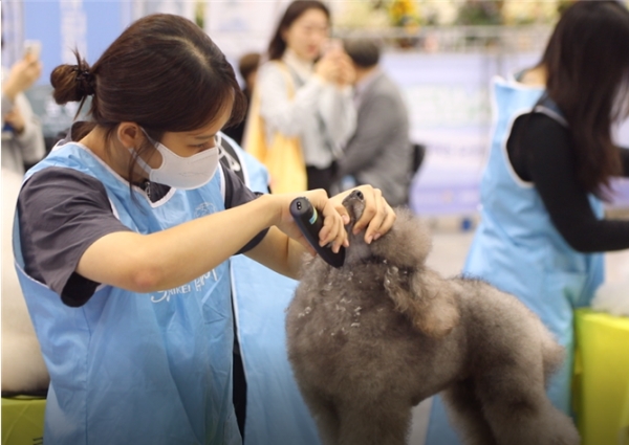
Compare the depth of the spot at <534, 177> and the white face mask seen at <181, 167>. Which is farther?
spot at <534, 177>
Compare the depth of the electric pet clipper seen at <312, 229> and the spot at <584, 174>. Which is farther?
spot at <584, 174>
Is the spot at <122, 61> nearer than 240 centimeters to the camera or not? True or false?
True
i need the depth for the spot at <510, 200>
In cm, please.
221.5
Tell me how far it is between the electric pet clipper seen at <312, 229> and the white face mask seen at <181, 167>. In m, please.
0.225
